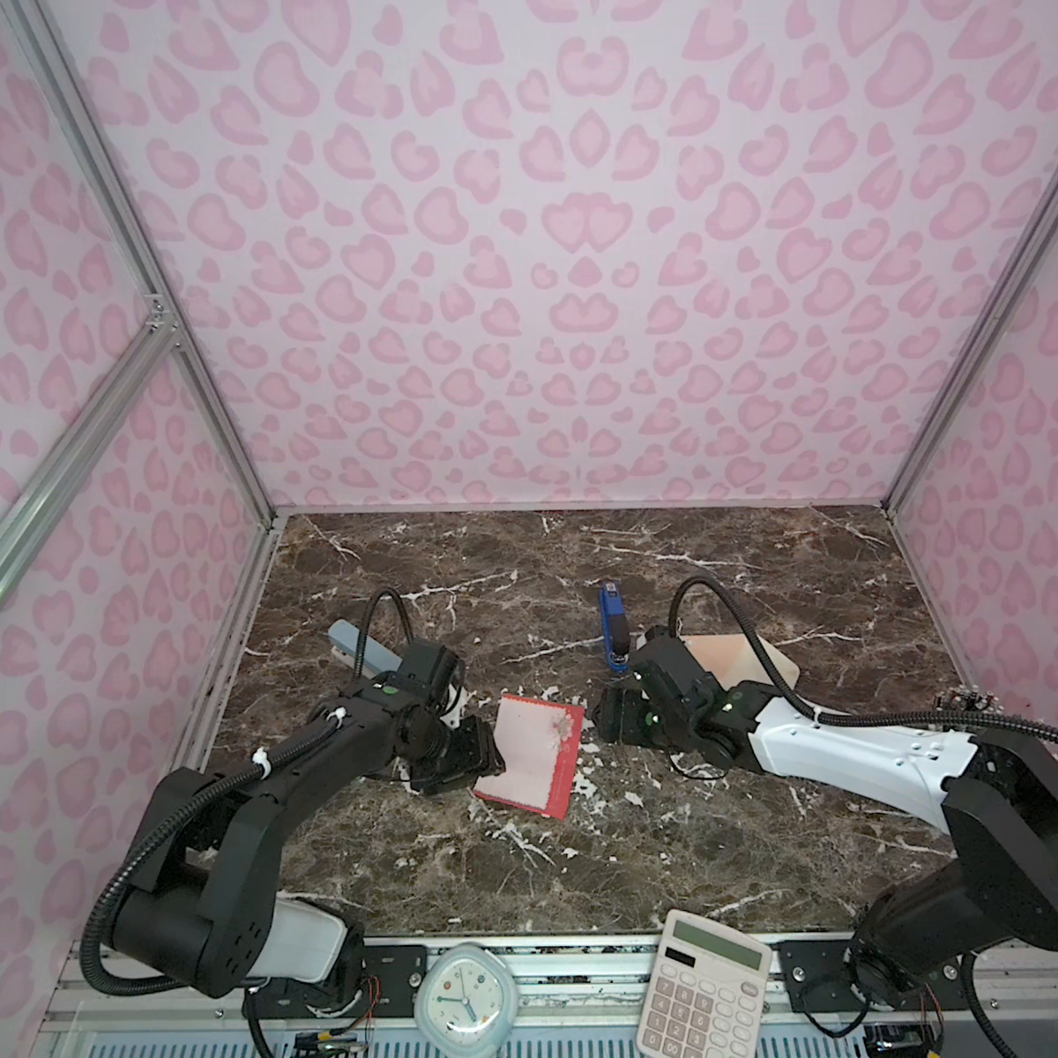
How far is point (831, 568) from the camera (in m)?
1.142
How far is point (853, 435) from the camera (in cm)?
115.5
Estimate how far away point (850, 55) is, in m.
0.755
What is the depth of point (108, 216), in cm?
83.5
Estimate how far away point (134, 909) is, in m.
0.437
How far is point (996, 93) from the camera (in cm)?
77.5
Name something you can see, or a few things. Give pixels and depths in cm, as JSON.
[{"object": "white calculator", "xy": [705, 994], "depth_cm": 72.1}, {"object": "aluminium base rail", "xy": [577, 984], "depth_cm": 75.3}, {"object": "white round clock", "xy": [466, 998], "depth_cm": 71.3}]
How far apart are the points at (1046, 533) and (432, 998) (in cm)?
98.2
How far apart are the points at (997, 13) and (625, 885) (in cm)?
108.1
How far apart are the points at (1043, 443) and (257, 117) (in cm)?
110.6
